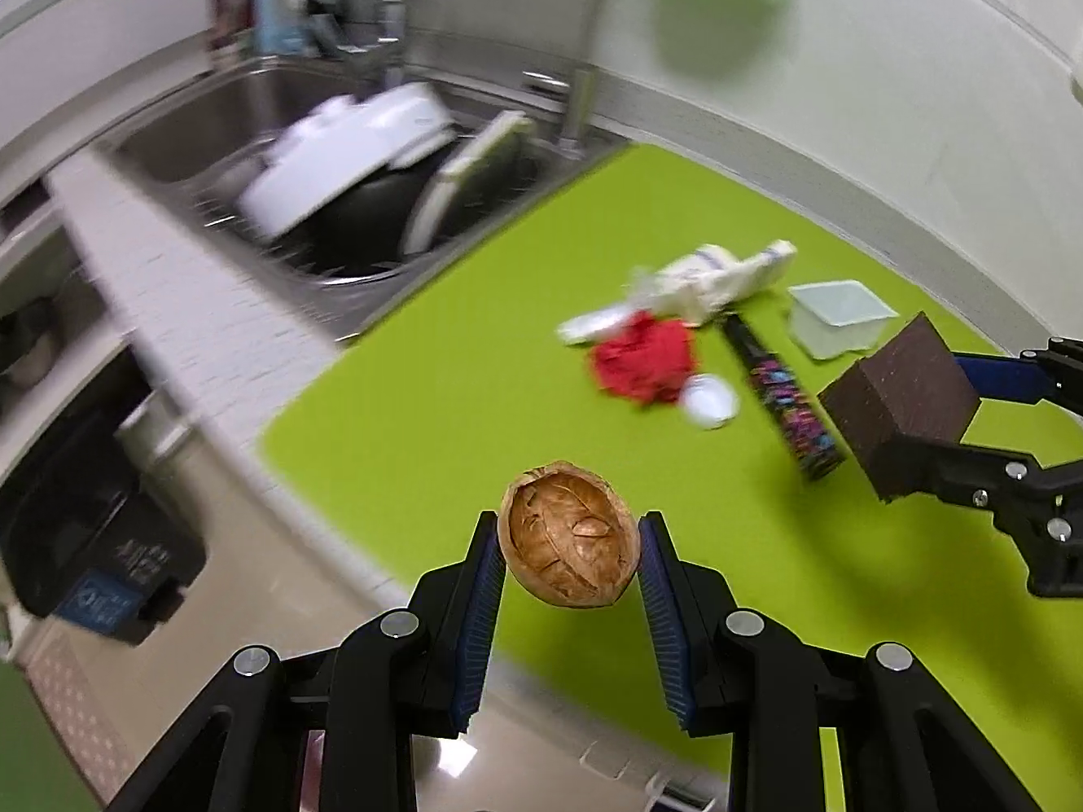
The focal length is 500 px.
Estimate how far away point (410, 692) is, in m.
0.065
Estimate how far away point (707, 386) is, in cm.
29.1
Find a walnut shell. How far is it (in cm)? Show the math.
Position in the image: (567, 537)
Opposite edges: (538, 597), (598, 476)
Span in pixels = sqrt((598 - 538)**2 + (597 - 476)**2) = 135 px
Physical span ~ 3.3 cm
Distance = focal length * physical span / span in pixels = 500 * 3.3 / 135 = 12.2 cm
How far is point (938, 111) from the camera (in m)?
0.332
